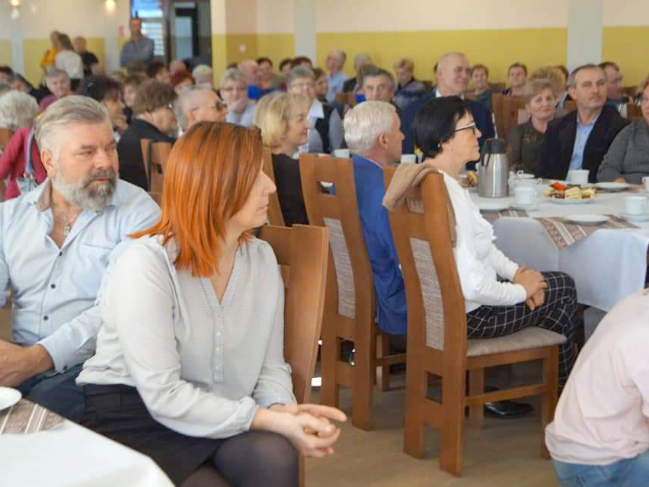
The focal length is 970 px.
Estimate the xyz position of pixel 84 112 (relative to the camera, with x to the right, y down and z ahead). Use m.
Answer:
(-0.62, -0.34, 2.49)

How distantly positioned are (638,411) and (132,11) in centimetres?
1407

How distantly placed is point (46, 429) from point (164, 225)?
628 millimetres

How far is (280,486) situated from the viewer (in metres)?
1.83

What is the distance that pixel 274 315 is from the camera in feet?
6.77

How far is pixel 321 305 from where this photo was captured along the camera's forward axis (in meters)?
2.07

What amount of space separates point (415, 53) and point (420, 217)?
9.16 m

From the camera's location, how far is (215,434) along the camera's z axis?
1.88 metres

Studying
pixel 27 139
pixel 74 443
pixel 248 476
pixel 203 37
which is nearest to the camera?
pixel 74 443

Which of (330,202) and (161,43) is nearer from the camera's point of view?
(330,202)

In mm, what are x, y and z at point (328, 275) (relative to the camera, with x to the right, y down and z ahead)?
(15, 116, 3514)

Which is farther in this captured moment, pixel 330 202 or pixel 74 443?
pixel 330 202

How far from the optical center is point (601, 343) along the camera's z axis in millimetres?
2162

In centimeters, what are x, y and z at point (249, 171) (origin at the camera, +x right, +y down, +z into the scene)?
(-15, -14, 196)

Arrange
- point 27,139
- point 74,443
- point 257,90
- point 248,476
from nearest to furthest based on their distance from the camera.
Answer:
1. point 74,443
2. point 248,476
3. point 27,139
4. point 257,90

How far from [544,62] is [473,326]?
314 inches

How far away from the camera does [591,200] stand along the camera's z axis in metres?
3.70

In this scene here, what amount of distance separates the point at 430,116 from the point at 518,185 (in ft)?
2.50

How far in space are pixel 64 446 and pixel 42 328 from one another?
116 cm

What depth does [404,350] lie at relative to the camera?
3671 millimetres

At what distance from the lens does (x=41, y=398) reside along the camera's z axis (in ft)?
7.47

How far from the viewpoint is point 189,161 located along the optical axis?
6.35 ft

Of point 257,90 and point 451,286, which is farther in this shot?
point 257,90
